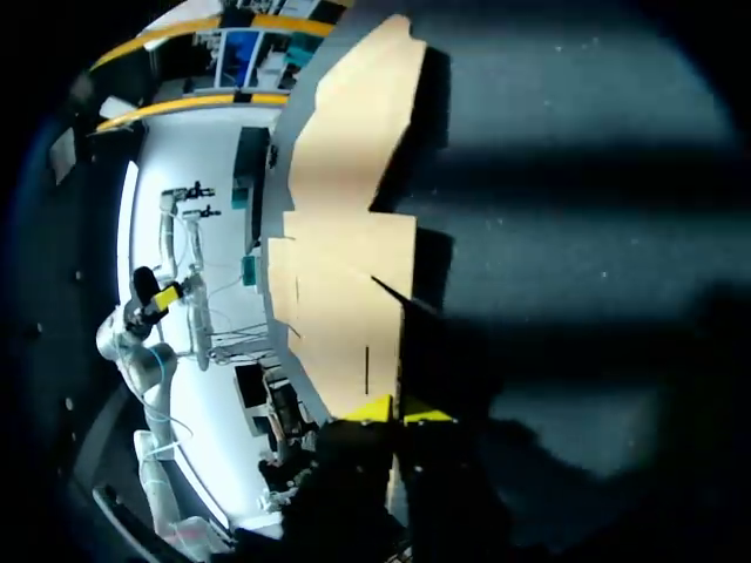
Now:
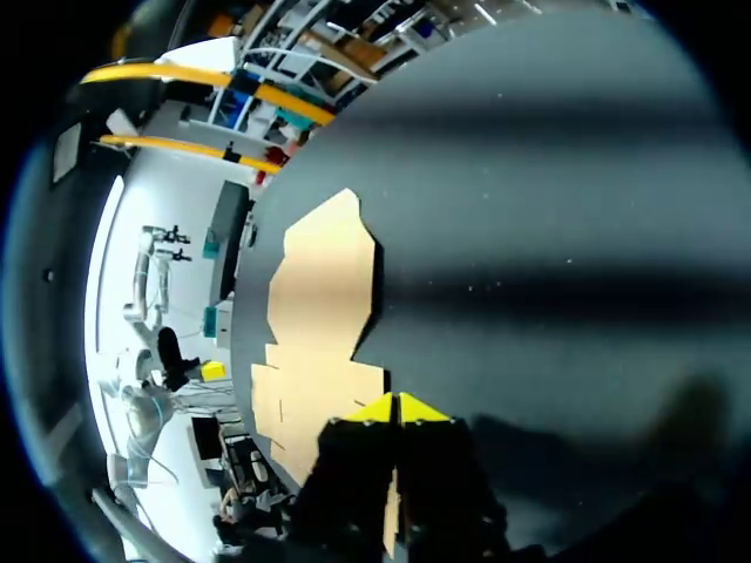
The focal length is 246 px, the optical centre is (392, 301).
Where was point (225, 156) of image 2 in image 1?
[235, 99]
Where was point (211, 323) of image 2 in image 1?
[250, 271]
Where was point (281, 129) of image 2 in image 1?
[294, 76]
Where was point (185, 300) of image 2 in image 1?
[220, 254]
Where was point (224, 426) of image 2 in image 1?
[269, 371]
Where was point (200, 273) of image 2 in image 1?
[232, 226]
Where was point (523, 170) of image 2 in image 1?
out of view
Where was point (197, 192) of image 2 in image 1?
[217, 151]
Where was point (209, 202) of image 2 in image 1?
[231, 157]
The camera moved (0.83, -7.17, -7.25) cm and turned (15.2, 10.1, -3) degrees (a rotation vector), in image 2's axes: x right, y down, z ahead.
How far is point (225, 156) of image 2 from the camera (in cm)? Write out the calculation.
Match in image 1: (235, 99)
Lens distortion: too large to triangulate
Estimated depth ≈ 68.4 cm
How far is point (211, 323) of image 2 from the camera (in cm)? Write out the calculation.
Match in image 1: (250, 271)
Lens distortion: too large to triangulate
Estimated depth ≈ 219.6 cm
